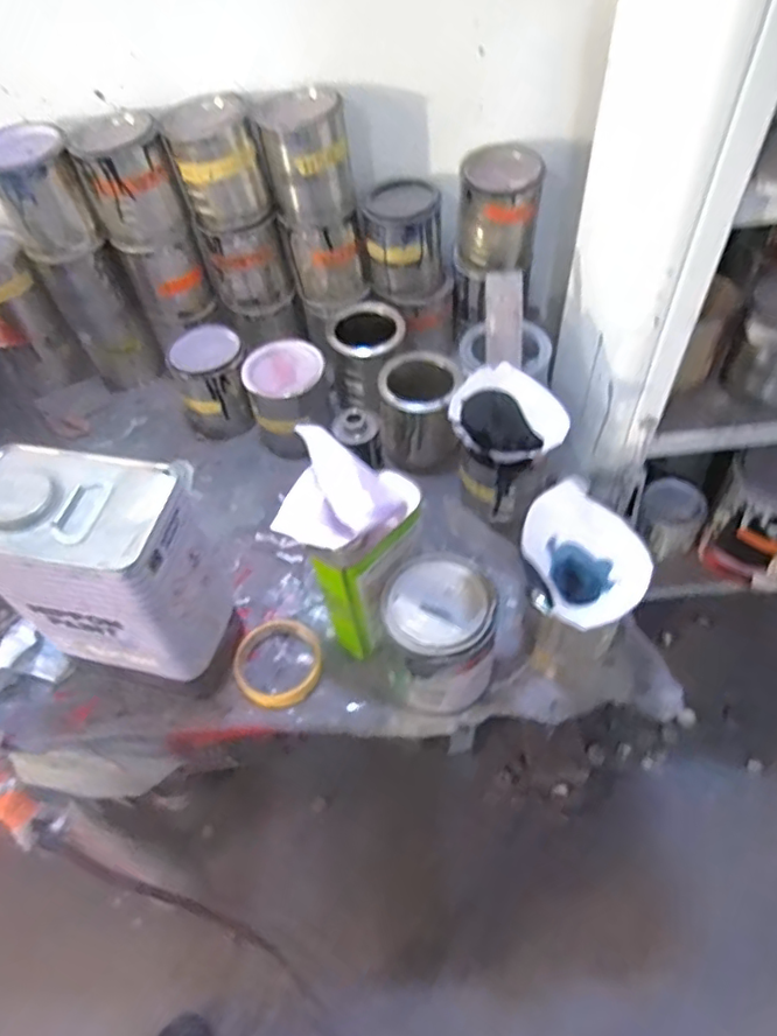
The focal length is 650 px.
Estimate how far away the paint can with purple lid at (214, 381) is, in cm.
86.8
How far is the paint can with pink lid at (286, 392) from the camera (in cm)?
85.8
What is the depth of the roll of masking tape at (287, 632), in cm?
68.1
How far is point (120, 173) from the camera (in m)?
0.722
